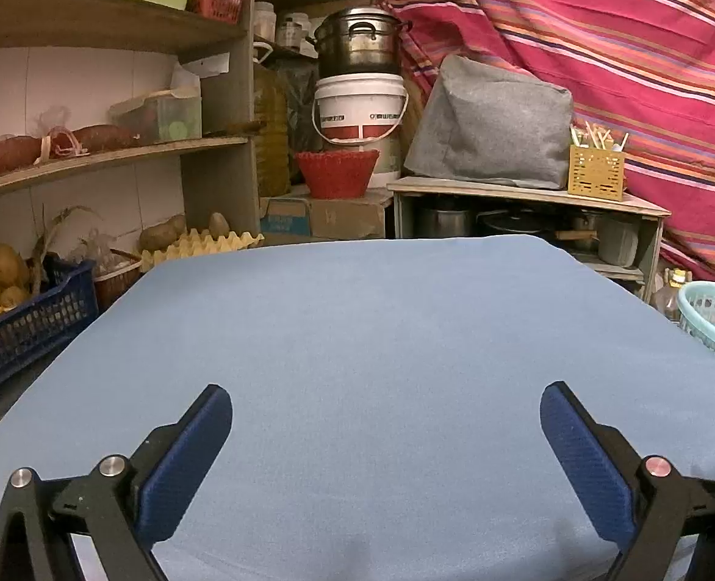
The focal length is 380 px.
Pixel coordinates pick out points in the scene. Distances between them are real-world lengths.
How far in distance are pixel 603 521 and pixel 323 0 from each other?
156.1 cm

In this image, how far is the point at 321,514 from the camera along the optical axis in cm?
18.1

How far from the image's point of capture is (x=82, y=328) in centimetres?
50.2

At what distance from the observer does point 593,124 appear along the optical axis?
37.81 inches

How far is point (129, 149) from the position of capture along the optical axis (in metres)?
0.537

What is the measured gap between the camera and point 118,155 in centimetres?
51.4

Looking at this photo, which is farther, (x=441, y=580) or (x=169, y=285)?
(x=169, y=285)

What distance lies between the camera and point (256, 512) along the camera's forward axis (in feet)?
0.594

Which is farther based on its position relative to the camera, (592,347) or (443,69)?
(443,69)

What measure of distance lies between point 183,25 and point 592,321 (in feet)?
3.074

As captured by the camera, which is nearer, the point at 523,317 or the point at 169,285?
the point at 523,317

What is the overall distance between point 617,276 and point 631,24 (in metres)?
0.902

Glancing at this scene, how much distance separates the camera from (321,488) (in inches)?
7.82

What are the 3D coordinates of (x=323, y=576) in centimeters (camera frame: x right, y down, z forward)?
(-1.9, 13.9, 14.4)

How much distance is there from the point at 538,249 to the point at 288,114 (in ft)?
3.152

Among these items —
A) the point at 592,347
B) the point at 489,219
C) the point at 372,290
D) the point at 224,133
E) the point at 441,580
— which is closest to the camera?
the point at 441,580

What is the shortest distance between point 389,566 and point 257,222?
2.974 ft

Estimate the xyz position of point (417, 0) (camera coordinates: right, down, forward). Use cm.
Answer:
(19.8, -104.7, 105.5)

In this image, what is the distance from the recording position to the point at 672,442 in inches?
7.00

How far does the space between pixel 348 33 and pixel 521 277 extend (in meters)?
0.928

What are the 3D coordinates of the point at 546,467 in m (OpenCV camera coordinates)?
(0.114, 0.110, 0.192)

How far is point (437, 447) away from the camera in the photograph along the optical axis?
0.223m

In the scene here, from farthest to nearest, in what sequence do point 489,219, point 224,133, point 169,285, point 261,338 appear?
point 489,219 → point 224,133 → point 169,285 → point 261,338
